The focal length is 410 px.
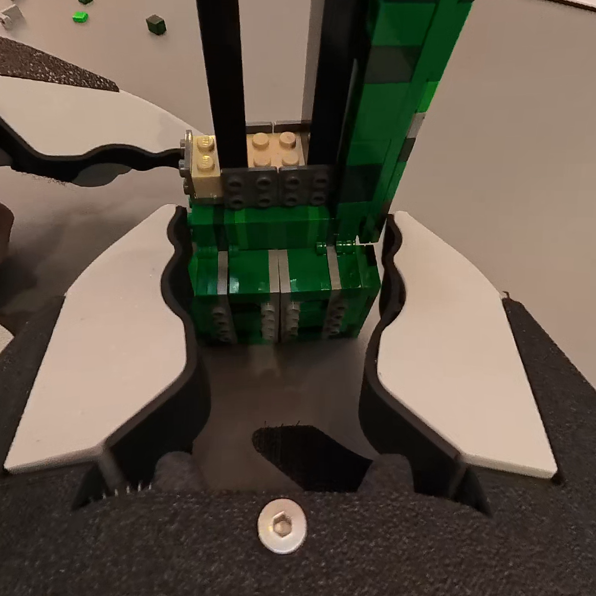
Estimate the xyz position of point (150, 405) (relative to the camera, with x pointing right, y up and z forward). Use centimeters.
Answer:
(-2.4, -1.7, 6.9)

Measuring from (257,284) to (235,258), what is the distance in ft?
0.04

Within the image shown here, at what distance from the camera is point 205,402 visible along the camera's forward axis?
8.2cm

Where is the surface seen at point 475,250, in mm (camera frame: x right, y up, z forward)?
(83, 24, 194)

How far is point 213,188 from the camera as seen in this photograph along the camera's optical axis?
11.3 centimetres

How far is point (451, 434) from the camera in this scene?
6.8cm

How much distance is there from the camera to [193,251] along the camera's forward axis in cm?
13.2

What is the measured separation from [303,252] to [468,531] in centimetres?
9.3

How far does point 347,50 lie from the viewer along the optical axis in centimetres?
7.9

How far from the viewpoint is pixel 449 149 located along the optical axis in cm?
21.9

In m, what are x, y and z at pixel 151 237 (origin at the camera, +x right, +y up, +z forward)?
(-0.039, 0.017, 0.106)

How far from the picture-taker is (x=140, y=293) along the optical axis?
0.295 feet

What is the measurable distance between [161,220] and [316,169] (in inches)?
1.79

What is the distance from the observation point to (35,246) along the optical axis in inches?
7.50

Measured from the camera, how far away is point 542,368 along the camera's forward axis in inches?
3.07

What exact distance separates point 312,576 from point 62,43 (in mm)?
327
